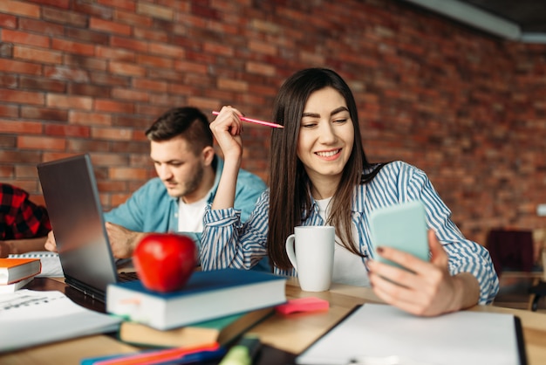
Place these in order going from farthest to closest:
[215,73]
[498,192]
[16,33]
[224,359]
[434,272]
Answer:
[498,192], [215,73], [16,33], [434,272], [224,359]

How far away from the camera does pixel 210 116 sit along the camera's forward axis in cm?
304

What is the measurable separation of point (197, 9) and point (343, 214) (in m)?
2.09

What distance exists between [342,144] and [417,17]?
11.5ft

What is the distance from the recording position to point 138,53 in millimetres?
2754

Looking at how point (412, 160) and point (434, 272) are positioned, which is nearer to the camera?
point (434, 272)

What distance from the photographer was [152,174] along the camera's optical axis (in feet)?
9.29

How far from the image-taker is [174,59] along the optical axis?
9.53 ft

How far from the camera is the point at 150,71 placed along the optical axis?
2.81 metres

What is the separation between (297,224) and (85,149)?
5.29ft

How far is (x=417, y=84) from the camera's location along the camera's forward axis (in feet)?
14.6

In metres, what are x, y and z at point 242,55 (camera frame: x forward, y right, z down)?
(3.23, -0.20, -0.83)

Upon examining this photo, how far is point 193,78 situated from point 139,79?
0.35 metres

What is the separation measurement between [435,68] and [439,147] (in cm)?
73

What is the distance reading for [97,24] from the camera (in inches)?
102

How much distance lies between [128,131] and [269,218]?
5.30 ft

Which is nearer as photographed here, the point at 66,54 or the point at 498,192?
the point at 66,54

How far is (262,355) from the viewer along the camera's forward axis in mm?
633

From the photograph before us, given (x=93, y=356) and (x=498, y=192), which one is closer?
(x=93, y=356)

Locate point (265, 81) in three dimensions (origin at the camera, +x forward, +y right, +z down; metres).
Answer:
(3.36, -0.05, -0.68)

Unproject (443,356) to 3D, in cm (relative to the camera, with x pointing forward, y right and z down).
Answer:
(60, 21, 21)

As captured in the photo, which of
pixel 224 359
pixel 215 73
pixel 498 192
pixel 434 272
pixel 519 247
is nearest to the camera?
pixel 224 359

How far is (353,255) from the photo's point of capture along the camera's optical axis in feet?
4.20
